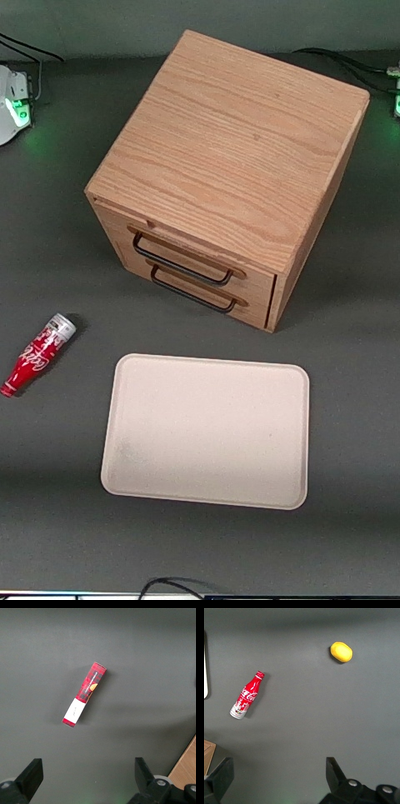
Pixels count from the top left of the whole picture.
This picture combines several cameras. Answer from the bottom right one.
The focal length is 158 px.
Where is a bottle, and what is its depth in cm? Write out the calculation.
Location: (247, 696)
Opposite edges: (234, 717), (261, 672)
Span in pixels = √((261 − 234)² + (717 − 672)²) = 52 px
True span ≈ 19.0 cm
Depth = focal length × true span ÷ span in pixels = 158 × 19.0 ÷ 52 = 57.7 cm
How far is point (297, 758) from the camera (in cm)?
64.0
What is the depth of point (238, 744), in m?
0.633
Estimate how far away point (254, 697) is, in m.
0.566
